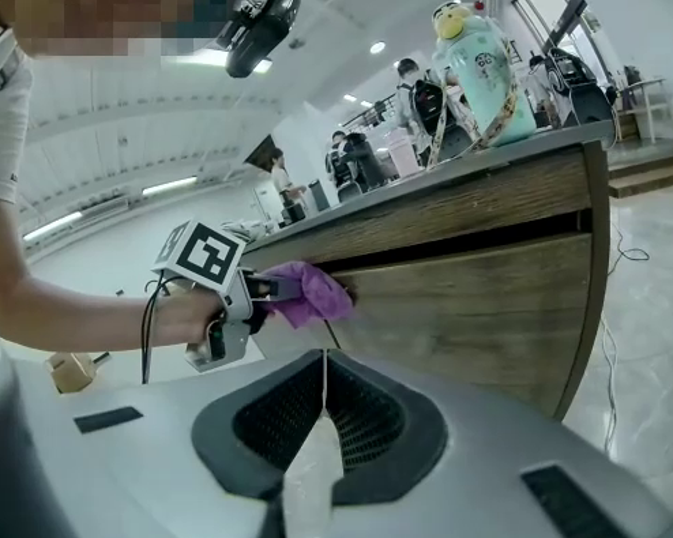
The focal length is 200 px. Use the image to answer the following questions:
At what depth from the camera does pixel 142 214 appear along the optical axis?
11.223 ft

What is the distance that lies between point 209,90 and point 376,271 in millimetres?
3269

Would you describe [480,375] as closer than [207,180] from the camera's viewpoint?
Yes

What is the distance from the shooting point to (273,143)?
365.1cm

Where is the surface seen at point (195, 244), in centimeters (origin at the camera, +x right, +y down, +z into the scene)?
(-14.0, -2.2, 17.9)

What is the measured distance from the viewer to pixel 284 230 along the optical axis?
0.998 feet

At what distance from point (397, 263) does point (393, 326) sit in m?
0.099

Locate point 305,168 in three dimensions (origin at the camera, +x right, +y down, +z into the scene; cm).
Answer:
(-52.2, -174.4, 328.0)

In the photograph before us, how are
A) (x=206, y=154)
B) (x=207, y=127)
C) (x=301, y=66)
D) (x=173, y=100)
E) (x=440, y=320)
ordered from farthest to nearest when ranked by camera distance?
(x=206, y=154), (x=207, y=127), (x=301, y=66), (x=173, y=100), (x=440, y=320)

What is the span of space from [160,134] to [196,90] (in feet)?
3.161

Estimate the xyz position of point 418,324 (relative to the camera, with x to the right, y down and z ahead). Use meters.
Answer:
(0.107, 0.074, 0.259)

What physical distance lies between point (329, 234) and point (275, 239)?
0.354ft

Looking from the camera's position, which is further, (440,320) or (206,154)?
(206,154)

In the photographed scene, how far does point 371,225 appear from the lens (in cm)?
22.5

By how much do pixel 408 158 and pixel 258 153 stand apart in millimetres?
4716

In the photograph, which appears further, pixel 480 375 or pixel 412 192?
pixel 480 375

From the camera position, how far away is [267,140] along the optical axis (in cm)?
367.1

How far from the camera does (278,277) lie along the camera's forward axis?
276mm

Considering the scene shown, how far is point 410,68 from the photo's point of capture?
4.091 feet

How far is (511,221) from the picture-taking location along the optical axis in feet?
0.479

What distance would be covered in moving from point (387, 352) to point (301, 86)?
375.7cm

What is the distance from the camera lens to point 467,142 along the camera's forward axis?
1.210 m

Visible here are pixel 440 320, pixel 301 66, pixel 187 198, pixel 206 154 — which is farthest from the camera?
pixel 187 198
